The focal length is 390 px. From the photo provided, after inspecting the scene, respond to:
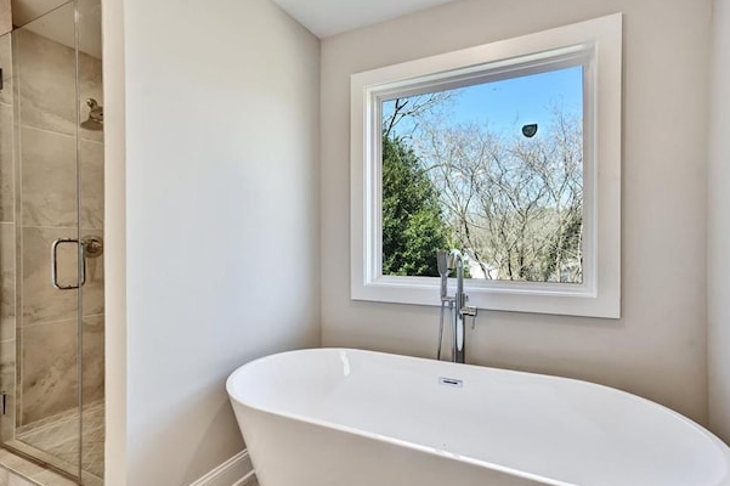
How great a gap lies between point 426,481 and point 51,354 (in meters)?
2.07

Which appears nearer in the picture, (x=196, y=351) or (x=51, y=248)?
(x=196, y=351)

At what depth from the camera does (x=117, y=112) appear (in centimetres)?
144

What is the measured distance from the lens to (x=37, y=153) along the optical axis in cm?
200

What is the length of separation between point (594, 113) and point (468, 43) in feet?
2.47

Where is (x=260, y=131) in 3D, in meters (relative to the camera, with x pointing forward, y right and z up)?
(2.07, -0.56, 0.59)

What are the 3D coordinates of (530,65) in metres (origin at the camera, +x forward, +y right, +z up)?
(2.04, 0.87, 0.94)

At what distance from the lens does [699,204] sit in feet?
5.35

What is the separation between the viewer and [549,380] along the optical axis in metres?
1.71

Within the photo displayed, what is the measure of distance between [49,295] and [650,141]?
306 cm

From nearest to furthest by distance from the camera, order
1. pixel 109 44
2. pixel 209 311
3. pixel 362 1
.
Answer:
pixel 109 44, pixel 209 311, pixel 362 1

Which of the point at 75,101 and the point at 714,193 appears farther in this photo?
the point at 75,101

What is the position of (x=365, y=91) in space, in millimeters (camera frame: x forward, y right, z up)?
(2384, 0, 930)

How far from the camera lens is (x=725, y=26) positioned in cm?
148

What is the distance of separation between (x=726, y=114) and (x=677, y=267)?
0.63 metres

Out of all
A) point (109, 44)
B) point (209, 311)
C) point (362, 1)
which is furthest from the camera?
point (362, 1)

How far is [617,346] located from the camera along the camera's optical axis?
5.84 ft

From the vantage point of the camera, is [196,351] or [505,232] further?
[505,232]

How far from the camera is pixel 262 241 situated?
2080 mm

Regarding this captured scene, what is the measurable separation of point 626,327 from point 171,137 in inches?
85.0

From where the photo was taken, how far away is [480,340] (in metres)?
2.06

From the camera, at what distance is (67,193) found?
1903 millimetres

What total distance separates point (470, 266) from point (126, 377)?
174cm
